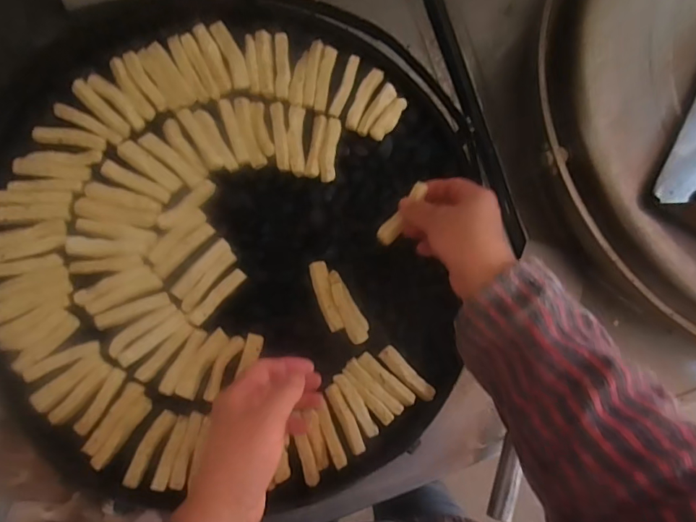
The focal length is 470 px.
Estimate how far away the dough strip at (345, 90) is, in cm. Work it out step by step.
Opposite edges: (357, 56), (333, 116)
Actual size ≈ 7.3 cm
Apparent size = √((357 - 333)² + (116 - 56)²) = 65 px
Distance = focal length · actual size / apparent size = 470 · 7.3 / 65 = 52.8 cm
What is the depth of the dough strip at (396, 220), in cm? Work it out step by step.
Opposite edges: (427, 184), (379, 242)
Actual size ≈ 7.4 cm
Apparent size = √((427 - 379)² + (242 - 184)²) = 75 px
Distance = focal length · actual size / apparent size = 470 · 7.4 / 75 = 46.4 cm
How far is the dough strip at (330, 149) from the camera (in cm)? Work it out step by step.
Opposite edges: (333, 117), (325, 182)
Actual size ≈ 7.2 cm
Apparent size = √((333 - 325)² + (182 - 117)²) = 65 px
Distance = focal length · actual size / apparent size = 470 · 7.2 / 65 = 52.1 cm
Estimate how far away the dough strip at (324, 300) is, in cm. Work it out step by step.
Opposite edges: (315, 261), (335, 332)
Actual size ≈ 7.8 cm
Apparent size = √((335 - 315)² + (332 - 261)²) = 74 px
Distance = focal length · actual size / apparent size = 470 · 7.8 / 74 = 49.5 cm
